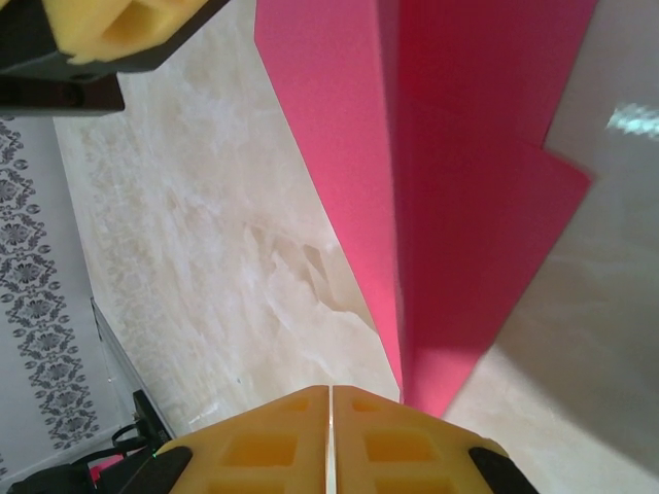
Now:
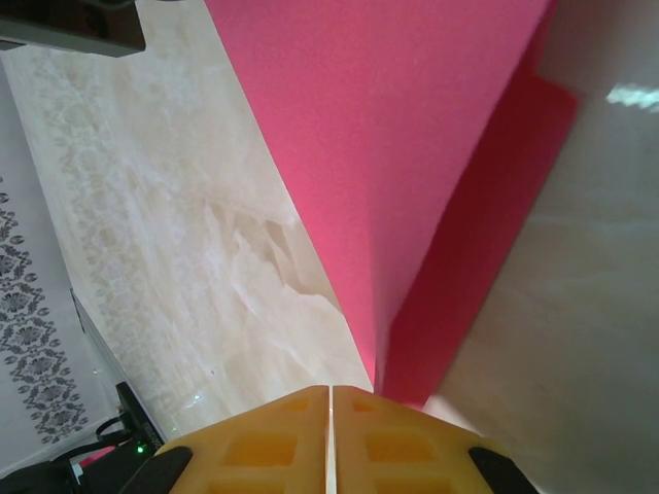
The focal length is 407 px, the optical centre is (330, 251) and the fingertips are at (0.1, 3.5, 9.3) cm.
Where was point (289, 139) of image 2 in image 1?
[333, 179]
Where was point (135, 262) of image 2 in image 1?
[165, 276]
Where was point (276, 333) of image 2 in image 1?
[306, 346]
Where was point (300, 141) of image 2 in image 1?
[342, 181]
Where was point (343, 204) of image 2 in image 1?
[380, 236]
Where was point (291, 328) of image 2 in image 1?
[322, 341]
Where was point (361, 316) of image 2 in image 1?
[392, 332]
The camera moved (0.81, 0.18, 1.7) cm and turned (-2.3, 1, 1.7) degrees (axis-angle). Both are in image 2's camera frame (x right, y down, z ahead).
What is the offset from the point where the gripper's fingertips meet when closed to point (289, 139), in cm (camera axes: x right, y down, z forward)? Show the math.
In image 1: (333, 179)
Lens distortion: small
Without the rotation = (333, 179) rotated by (2.3, -1, -1.7) degrees = (323, 162)
Parallax in x = 323 - 289 = 34 px
Pixels from centre = 323 - 330 = -7 px
Depth = (focal length × move right - pixels from centre × move ahead) / parallax = (407 × 0.81 - (-7) × 1.7) / 34 = (329.67 - (-11.9)) / 34 = 341.57 / 34 = 10.0 cm
Right of the camera = (x - centre x) × depth / focal length = (289 - 330) × 10.0 / 407 = -1.0 cm
Down from the camera = (y - centre y) × depth / focal length = (139 - 251) × 10.0 / 407 = -2.8 cm
From the fingertips = (right, down, depth) - fingertips = (-1.0, -2.8, 10.0) - (0.1, 3.5, 9.3) = (-1.1, -6.3, 0.7) cm
Would the fingertips close on that exact spot? no
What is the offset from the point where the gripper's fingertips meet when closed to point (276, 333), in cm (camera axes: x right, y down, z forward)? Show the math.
In image 1: (306, 346)
Lens distortion: small
Without the rotation = (306, 346) rotated by (2.3, -1, -1.7) degrees = (302, 330)
Parallax in x = 302 - 276 = 26 px
Pixels from centre = 302 - 330 = -28 px
Depth = (focal length × move right - pixels from centre × move ahead) / parallax = (407 × 0.81 - (-28) × 1.7) / 26 = (329.67 - (-47.6)) / 26 = 377.27 / 26 = 14.5 cm
Right of the camera = (x - centre x) × depth / focal length = (276 - 330) × 14.5 / 407 = -1.9 cm
Down from the camera = (y - centre y) × depth / focal length = (333 - 251) × 14.5 / 407 = 2.9 cm
From the fingertips = (right, down, depth) - fingertips = (-1.9, 2.9, 14.5) - (0.1, 3.5, 9.3) = (-2.0, -0.6, 5.2) cm
Would the fingertips close on that exact spot? no
